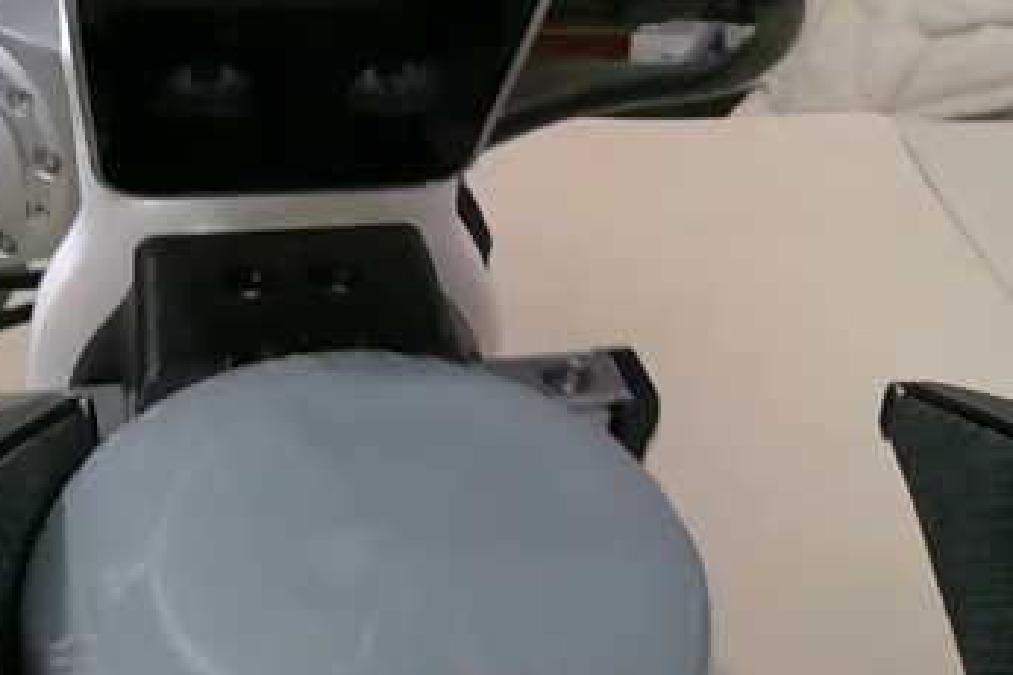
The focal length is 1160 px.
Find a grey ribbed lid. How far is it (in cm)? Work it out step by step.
Pixel: (362, 535)
Edges: (30, 648), (706, 648)
Span in pixels = 706 - 30 = 676 px
Physical span: about 4.5 cm
Depth = focal length * physical span / span in pixels = 1160 * 4.5 / 676 = 7.7 cm
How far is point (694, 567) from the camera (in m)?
0.080
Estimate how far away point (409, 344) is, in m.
0.125
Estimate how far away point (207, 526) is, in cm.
8.1
